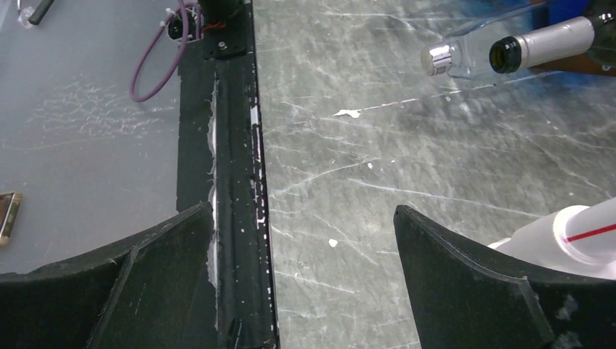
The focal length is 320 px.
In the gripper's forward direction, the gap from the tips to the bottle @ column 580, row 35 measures 16.0 cm.
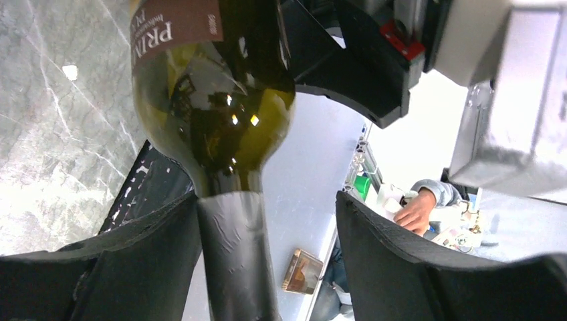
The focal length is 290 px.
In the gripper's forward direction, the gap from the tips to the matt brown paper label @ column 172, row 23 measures 2.8 cm.
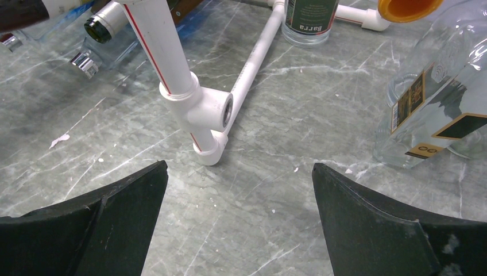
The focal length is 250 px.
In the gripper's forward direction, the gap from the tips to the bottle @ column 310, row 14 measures 33.4 cm.
